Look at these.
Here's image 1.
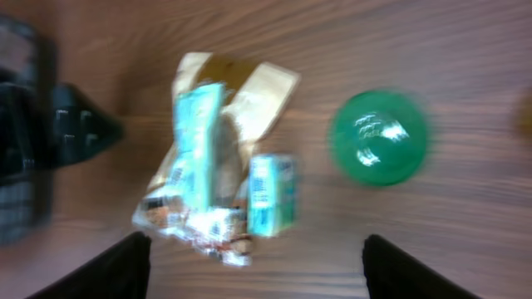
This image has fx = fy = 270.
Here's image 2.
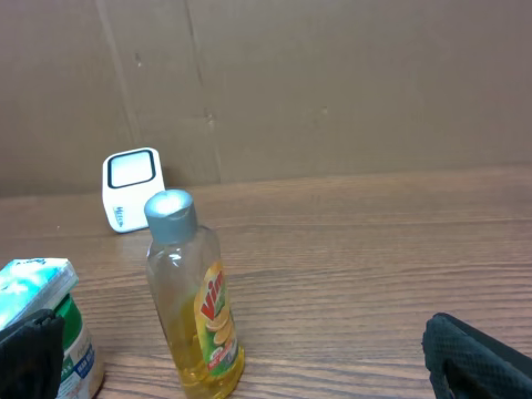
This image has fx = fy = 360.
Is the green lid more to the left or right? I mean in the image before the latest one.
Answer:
right
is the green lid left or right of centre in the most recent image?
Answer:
left
